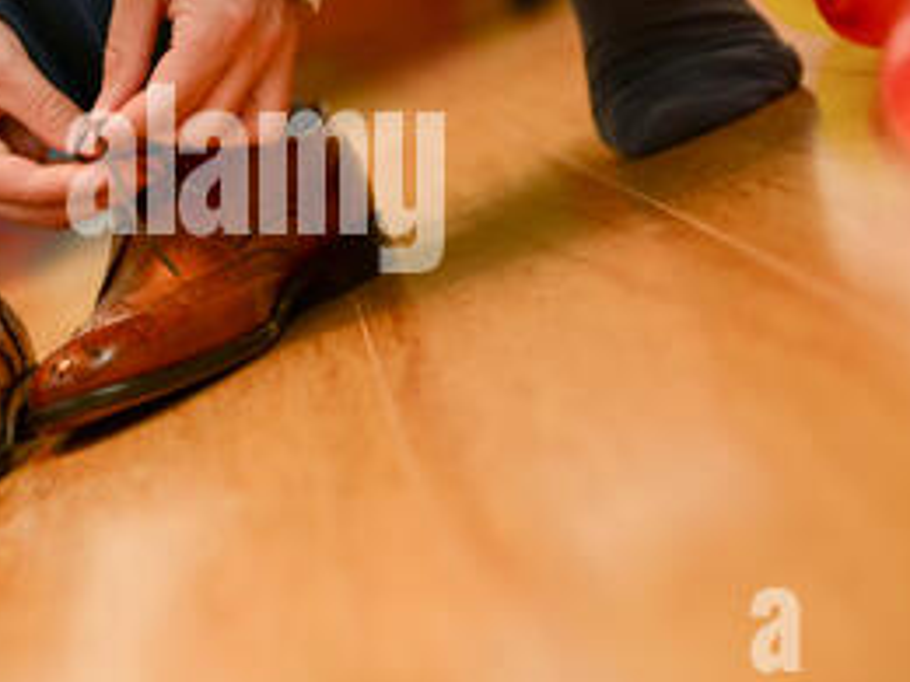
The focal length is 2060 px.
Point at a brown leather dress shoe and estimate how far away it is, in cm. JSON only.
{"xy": [204, 299], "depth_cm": 103.5}
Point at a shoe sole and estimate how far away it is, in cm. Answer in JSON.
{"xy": [215, 358], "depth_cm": 103.9}
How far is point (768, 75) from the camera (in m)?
1.220
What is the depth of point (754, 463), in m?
0.741
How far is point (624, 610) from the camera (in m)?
0.695
